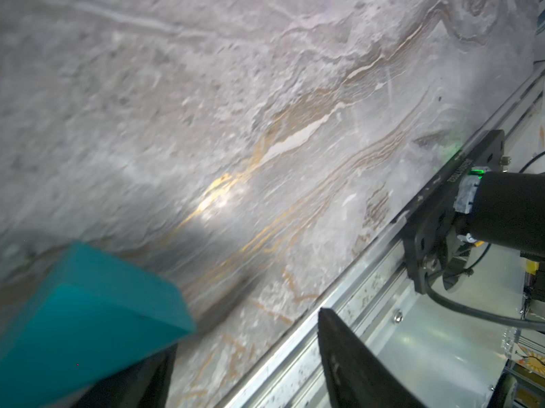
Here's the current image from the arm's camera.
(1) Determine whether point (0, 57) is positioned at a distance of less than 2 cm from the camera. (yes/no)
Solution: No.
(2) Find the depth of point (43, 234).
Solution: The range from the camera to point (43, 234) is 6.4 cm.
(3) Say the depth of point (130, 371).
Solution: The camera depth at point (130, 371) is 6.3 cm.
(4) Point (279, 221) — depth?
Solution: Point (279, 221) is at a depth of 12.0 cm.
